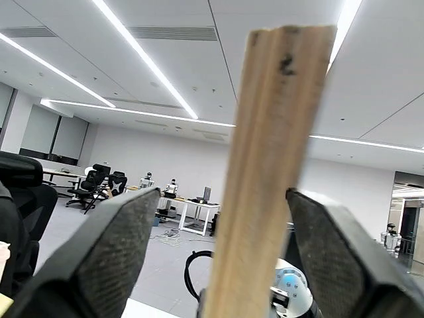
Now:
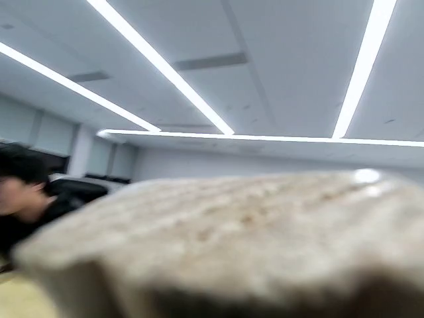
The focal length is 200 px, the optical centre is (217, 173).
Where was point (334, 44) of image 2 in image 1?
hidden
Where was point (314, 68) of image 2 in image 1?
hidden
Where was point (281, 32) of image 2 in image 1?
[251, 12]
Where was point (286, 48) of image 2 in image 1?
hidden
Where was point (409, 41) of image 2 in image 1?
[368, 41]
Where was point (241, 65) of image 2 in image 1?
[208, 43]
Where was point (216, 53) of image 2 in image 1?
[182, 24]
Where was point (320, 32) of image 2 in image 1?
[289, 19]
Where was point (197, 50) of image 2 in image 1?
[160, 16]
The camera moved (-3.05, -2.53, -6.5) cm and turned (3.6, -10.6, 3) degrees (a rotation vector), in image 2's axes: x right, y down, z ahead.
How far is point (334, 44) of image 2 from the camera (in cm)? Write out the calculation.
In image 1: hidden, so can't triangulate
Estimated depth: about 161.6 cm
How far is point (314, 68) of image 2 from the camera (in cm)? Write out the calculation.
In image 1: hidden, so can't triangulate
Estimated depth: about 189.7 cm
